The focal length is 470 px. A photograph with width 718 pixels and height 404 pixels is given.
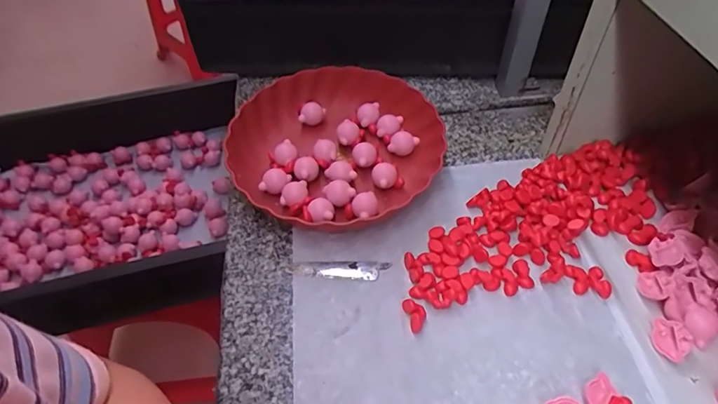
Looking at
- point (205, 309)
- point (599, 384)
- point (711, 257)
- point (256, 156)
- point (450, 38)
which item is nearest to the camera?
point (599, 384)

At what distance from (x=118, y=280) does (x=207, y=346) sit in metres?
0.391

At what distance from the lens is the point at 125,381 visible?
338 millimetres

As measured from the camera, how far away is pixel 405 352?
0.418m

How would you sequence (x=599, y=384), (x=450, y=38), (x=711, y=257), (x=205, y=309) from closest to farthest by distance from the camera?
(x=599, y=384), (x=711, y=257), (x=450, y=38), (x=205, y=309)

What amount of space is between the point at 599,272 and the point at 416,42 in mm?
365

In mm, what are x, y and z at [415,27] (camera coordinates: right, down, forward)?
(73, -227, 606)

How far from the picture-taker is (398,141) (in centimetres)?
56.3

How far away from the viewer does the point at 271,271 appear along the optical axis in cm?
47.8

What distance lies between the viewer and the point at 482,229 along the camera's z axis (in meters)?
0.499

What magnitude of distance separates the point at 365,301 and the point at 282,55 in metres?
0.406

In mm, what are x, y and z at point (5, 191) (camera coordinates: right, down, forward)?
(-644, -20, 848)

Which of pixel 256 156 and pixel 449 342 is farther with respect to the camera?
pixel 256 156

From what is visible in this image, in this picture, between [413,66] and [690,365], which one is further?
[413,66]

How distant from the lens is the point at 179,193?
2.716ft

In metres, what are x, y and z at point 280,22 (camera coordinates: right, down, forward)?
(-0.102, -0.233, 0.604)

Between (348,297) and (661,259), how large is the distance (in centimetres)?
29.4

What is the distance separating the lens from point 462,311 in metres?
0.444

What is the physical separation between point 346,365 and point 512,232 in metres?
0.221

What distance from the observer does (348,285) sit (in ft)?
1.523

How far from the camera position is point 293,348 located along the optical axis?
0.424m

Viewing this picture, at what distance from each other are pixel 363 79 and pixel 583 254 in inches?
13.22

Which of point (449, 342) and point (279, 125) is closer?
point (449, 342)
